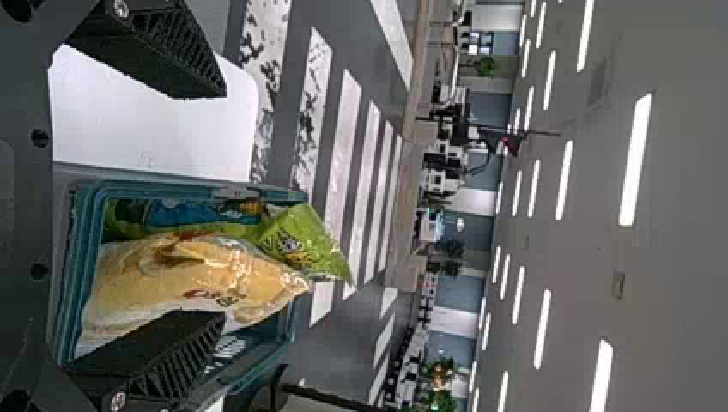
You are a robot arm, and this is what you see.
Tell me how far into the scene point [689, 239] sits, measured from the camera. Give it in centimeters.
260.5 centimeters.
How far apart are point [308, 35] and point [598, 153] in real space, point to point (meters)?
About 4.007 meters, straight-line.
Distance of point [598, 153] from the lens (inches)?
The depth is 182.7 inches.
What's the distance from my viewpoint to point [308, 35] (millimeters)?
The camera is 2428 millimeters from point [308, 35].
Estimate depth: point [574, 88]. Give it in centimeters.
I'd estimate 618.5 centimeters.
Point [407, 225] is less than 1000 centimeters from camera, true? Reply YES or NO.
YES
